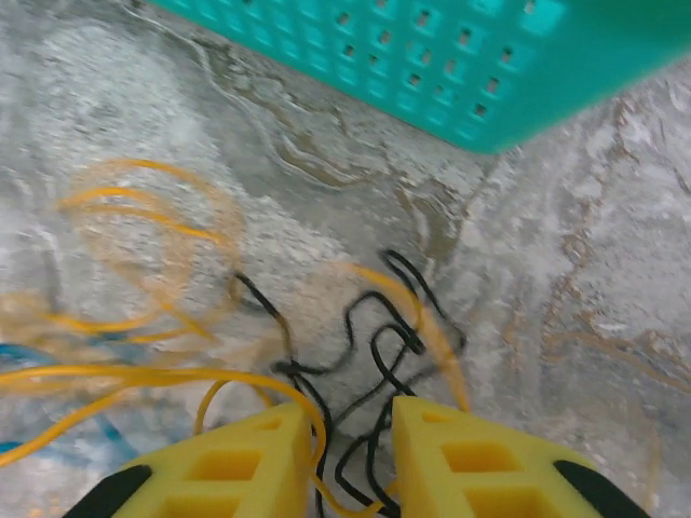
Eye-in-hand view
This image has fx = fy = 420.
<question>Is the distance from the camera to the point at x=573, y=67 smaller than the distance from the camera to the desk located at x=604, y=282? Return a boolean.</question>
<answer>true</answer>
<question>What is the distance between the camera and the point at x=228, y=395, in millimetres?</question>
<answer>122</answer>
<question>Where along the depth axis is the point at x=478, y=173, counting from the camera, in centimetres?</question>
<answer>15.1</answer>
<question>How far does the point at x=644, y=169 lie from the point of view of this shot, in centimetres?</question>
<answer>15.6</answer>
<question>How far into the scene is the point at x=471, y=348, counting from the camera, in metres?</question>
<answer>0.132</answer>
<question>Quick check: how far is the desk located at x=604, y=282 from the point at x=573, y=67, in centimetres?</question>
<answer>8.4</answer>
